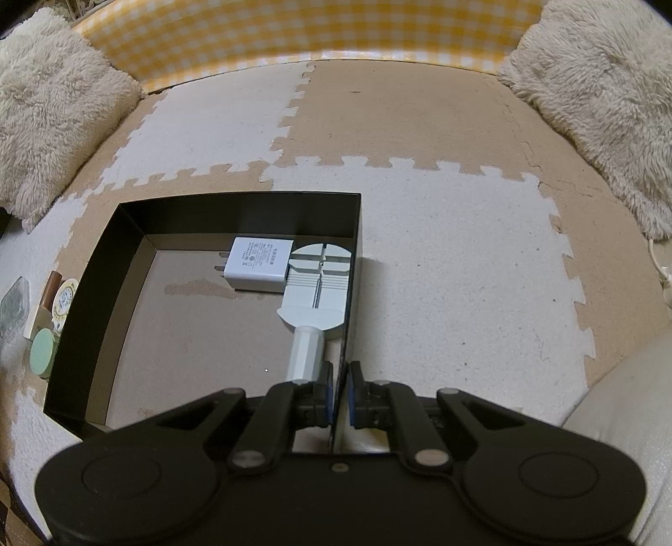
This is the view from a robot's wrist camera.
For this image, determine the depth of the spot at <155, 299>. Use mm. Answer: 230 mm
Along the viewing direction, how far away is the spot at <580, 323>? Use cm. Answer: 19.9 cm
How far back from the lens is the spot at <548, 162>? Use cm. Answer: 28.3 cm
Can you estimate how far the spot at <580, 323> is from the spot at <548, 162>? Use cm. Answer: 20.0 cm
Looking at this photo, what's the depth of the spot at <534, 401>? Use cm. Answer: 17.8 cm
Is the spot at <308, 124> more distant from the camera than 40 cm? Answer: nope
